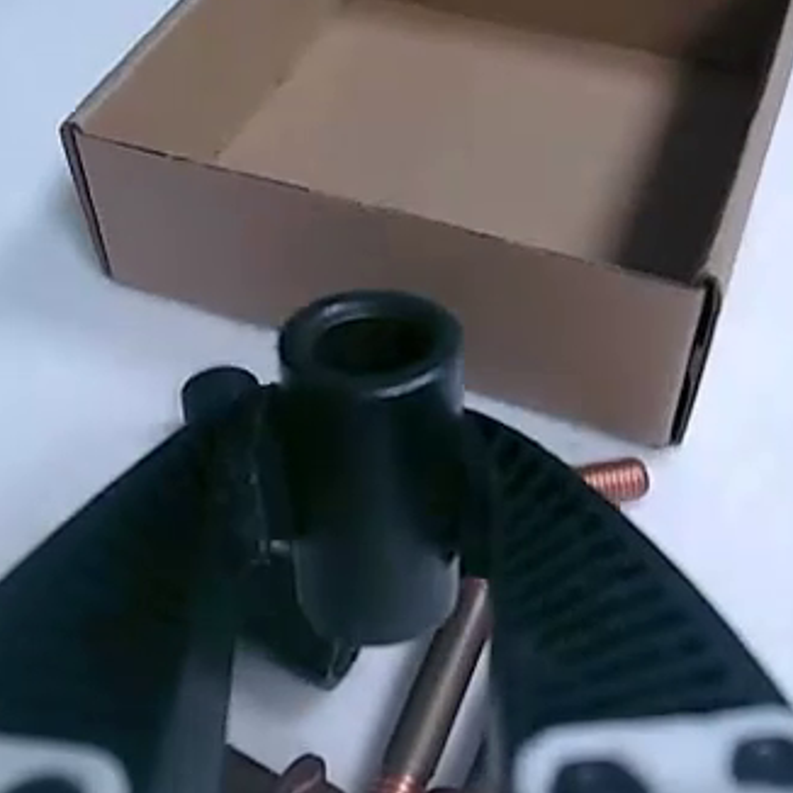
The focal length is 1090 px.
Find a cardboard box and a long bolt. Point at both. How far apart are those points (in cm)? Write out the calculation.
Cardboard box: pixel (470, 86), depth ~ 35.5 cm
Long bolt: pixel (422, 730), depth ~ 19.9 cm
Difference across the image ~ 14.4 cm
Depth difference = 35.5 - 19.9 = 15.6 cm
Straight-line distance = sqrt(difference across the image**2 + depth difference**2) = sqrt(14.4**2 + 15.6**2) = 21.2 cm
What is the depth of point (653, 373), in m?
0.241
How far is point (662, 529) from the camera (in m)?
0.238
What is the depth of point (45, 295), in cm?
28.2
